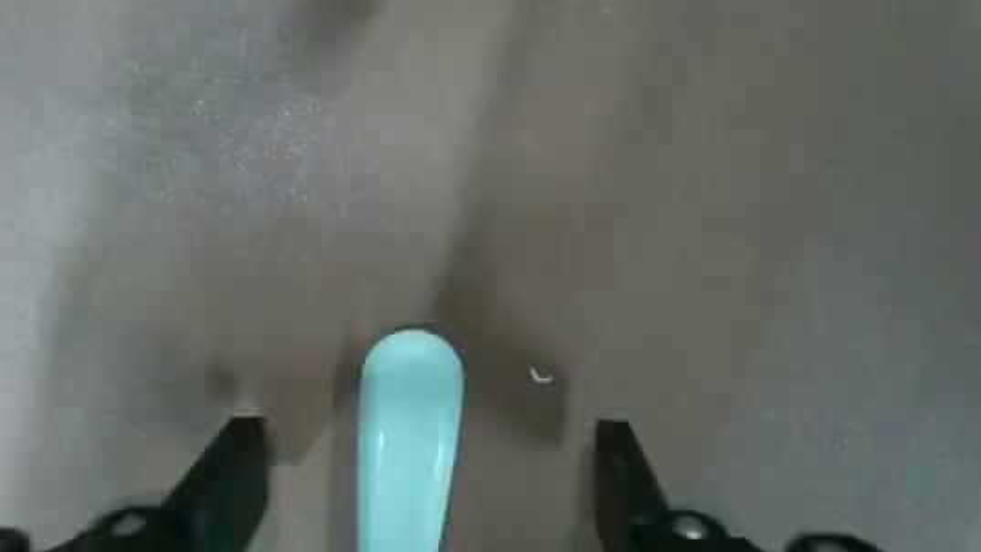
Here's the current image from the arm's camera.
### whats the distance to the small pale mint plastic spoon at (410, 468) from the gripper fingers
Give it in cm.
0.8 cm

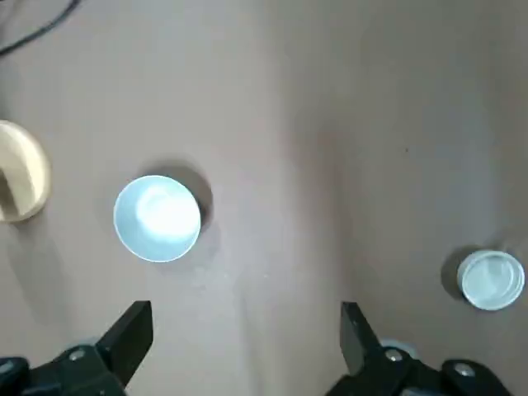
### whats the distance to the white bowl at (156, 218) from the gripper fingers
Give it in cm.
34.9 cm

